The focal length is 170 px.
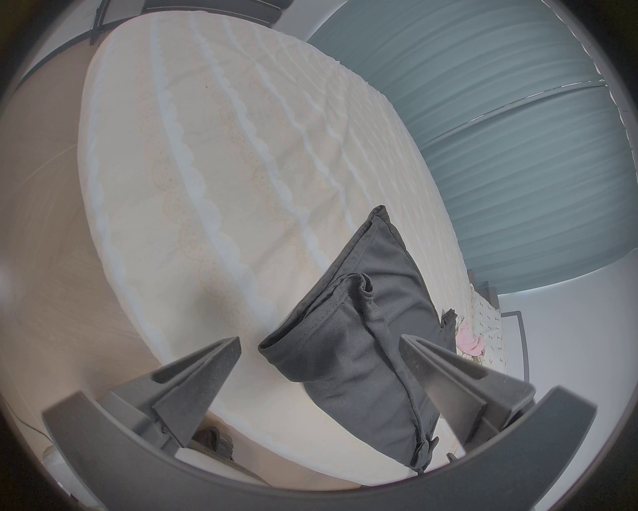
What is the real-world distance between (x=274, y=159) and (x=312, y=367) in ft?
0.662

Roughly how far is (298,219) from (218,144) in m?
0.103

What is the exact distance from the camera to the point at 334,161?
0.751 ft

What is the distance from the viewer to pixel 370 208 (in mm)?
265

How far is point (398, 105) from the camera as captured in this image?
1093mm

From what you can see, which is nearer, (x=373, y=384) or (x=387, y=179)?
(x=373, y=384)

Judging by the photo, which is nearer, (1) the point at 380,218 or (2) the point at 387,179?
(1) the point at 380,218

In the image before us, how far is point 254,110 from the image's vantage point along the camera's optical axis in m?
0.156

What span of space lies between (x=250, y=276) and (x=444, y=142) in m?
1.706

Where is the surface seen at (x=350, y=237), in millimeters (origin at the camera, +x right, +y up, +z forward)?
(41, 23, 213)

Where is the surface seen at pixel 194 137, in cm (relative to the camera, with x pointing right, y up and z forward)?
(-10.5, 10.1, 10.9)

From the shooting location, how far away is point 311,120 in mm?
220

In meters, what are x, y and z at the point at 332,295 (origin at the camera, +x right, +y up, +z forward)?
(0.013, -0.037, 0.159)

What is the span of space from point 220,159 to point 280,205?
67 millimetres

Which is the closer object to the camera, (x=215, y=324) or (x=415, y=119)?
(x=215, y=324)

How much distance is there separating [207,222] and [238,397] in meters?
0.129

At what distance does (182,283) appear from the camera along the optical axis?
92mm

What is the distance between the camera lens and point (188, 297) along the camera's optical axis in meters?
0.093

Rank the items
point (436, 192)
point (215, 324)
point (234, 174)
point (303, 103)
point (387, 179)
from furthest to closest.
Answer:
point (436, 192), point (387, 179), point (303, 103), point (234, 174), point (215, 324)

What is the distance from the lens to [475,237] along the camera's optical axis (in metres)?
1.272

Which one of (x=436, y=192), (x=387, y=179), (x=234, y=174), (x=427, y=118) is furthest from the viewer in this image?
(x=427, y=118)

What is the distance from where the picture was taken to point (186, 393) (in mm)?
43

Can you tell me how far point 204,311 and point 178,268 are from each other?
0.033 meters
